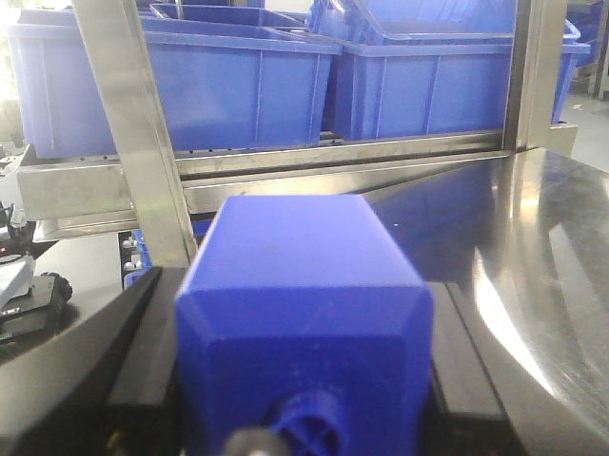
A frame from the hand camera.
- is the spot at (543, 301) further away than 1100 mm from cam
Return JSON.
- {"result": false}
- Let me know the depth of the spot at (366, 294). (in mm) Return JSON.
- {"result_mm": 74}
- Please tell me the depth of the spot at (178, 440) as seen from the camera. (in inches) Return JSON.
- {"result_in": 3.1}
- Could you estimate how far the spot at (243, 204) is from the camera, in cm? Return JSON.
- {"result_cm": 12.4}
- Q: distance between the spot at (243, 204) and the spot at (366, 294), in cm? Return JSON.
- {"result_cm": 5.7}
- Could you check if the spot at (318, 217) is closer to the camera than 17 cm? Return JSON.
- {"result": true}
